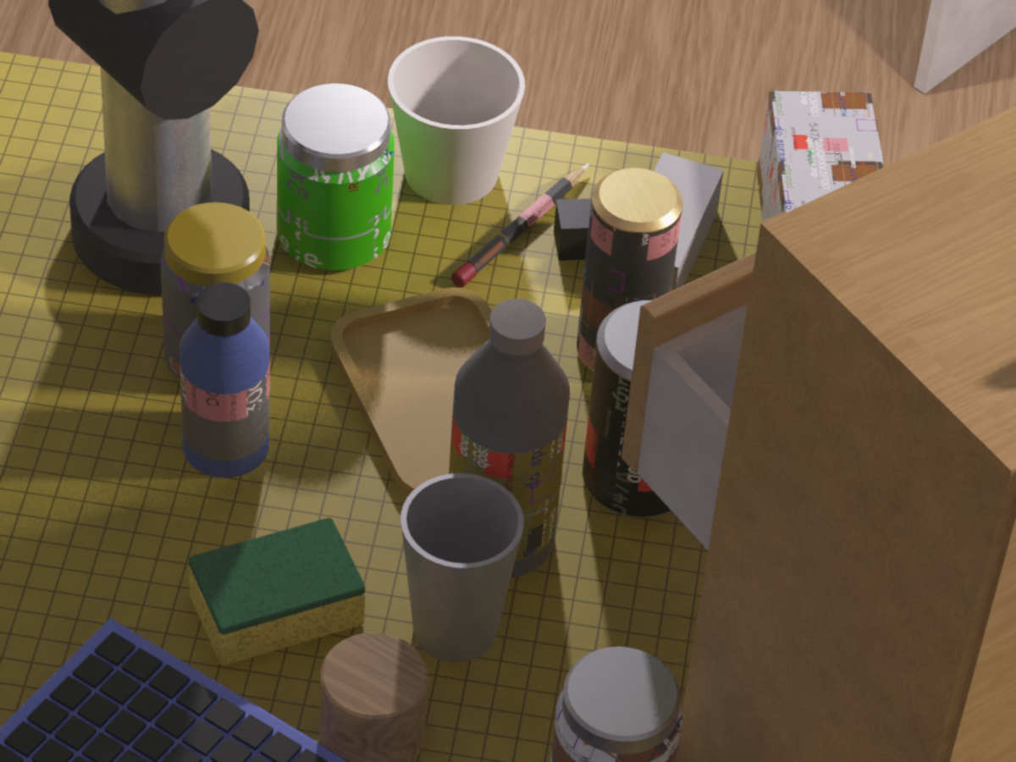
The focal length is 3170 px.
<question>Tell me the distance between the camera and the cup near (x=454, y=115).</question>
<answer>2.04 metres.</answer>
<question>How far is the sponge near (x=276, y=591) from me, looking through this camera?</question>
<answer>Its depth is about 1.75 metres.</answer>
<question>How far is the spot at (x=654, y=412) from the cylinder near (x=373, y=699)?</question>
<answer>Straight line: 0.22 metres.</answer>
